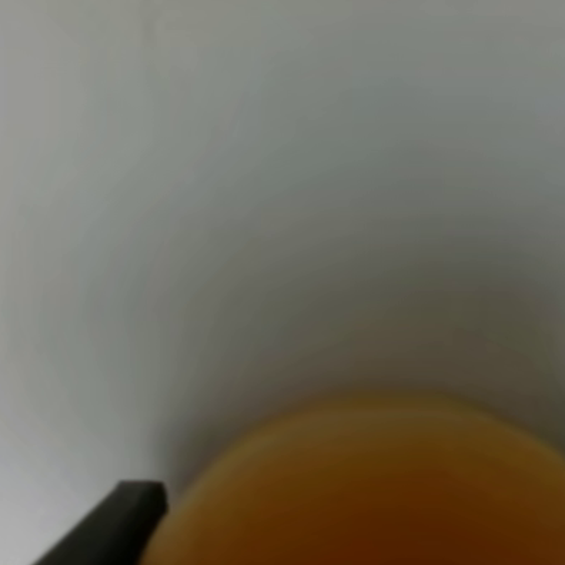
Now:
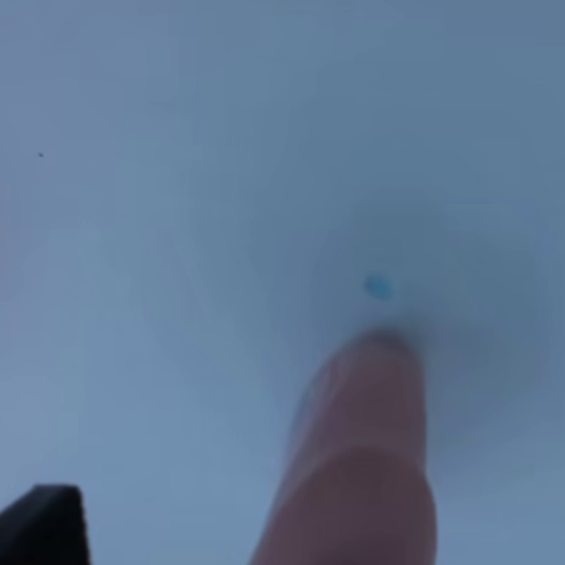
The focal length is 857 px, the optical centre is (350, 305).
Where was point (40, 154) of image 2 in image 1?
out of view
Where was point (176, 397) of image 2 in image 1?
out of view
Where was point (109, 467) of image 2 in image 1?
out of view
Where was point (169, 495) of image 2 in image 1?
out of view
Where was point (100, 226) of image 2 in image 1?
out of view
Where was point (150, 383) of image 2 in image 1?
out of view
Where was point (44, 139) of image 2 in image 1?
out of view
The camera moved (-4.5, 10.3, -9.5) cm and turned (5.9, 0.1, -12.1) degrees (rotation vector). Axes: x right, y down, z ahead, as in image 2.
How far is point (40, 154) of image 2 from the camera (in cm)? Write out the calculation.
Same point in image 1: out of view, so can't triangulate
Depth by eye ≈ 23.5 cm
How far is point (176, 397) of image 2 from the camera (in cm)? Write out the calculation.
Same point in image 1: out of view, so can't triangulate
Depth by eye ≈ 24.5 cm
